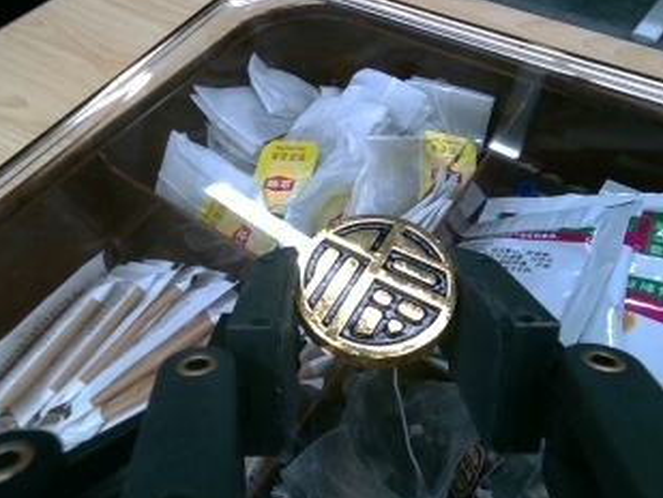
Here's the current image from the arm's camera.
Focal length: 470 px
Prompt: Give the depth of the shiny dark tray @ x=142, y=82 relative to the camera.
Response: Roughly 19.5 centimetres.

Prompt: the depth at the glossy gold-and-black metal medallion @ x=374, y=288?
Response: Roughly 9.0 centimetres.

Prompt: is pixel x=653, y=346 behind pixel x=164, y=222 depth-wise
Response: Nope.

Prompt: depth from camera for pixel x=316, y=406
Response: Roughly 12.7 centimetres.

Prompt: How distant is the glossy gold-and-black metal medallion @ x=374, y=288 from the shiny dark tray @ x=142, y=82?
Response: Roughly 15.7 centimetres.

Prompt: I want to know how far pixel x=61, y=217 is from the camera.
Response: Roughly 17.3 centimetres.

